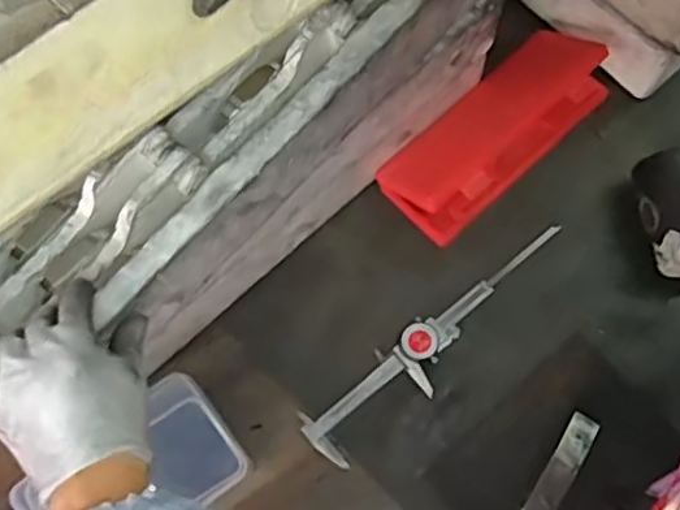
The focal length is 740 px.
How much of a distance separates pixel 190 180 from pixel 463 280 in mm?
338

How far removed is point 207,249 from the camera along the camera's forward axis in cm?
53.8

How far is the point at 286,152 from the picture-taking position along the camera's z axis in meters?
0.54

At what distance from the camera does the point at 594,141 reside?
817 mm

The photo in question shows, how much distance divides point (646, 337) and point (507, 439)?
0.595 ft

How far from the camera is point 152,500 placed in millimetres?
402

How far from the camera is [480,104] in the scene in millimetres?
787

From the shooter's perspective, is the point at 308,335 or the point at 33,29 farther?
the point at 308,335

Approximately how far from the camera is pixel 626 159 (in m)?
0.81

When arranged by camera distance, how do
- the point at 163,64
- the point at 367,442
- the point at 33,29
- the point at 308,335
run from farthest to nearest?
the point at 308,335 → the point at 367,442 → the point at 163,64 → the point at 33,29

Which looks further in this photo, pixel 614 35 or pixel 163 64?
pixel 614 35

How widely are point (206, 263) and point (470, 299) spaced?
30.9 cm

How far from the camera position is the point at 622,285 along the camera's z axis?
30.06 inches

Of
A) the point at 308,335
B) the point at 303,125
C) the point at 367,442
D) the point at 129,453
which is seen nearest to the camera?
the point at 129,453

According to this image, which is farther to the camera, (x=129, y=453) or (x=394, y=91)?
(x=394, y=91)

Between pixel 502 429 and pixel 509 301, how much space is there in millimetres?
132

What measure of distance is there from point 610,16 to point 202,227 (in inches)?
19.44

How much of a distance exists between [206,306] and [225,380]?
7.7 cm

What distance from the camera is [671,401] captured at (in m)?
0.71

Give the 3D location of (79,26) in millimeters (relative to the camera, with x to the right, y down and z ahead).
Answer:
(-114, -100, 328)

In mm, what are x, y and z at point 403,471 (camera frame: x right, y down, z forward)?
(61, 207, 709)

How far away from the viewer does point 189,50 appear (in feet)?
1.22

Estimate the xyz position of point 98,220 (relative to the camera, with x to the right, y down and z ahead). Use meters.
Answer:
(-0.176, -0.025, 0.543)
